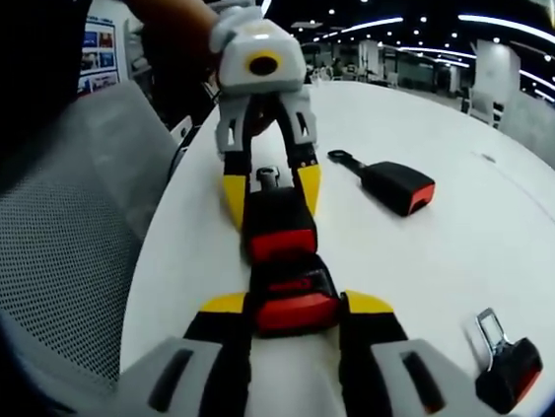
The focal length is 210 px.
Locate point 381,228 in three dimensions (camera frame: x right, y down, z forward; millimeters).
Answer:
(91, 18, 166)

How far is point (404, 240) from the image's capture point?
0.499 ft

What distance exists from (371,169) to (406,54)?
615.2cm

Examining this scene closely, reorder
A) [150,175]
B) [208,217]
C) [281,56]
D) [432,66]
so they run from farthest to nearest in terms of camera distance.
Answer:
[432,66], [150,175], [208,217], [281,56]

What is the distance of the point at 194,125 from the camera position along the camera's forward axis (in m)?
0.888

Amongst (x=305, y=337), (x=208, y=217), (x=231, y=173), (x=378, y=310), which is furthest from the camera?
(x=208, y=217)

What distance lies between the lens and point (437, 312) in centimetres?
9.7

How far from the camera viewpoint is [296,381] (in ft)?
0.277

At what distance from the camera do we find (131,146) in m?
0.234

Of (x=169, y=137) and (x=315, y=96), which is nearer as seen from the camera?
(x=169, y=137)

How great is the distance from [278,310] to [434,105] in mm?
1079

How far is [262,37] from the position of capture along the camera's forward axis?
0.393 feet

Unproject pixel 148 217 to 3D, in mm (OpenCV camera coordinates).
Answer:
(-168, 12, 234)

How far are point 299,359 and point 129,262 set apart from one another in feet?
0.618

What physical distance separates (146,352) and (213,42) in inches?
9.70

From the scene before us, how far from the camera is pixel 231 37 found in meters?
0.128

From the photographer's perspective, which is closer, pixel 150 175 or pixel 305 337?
pixel 305 337

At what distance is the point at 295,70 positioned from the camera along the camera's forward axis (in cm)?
14.3

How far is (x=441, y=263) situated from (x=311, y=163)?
14.4 centimetres

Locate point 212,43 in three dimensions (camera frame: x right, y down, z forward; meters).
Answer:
(-0.060, -0.143, 0.134)

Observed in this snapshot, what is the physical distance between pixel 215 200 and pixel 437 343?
24.0 centimetres

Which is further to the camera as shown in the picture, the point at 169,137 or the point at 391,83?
the point at 391,83

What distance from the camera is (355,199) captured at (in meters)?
0.202
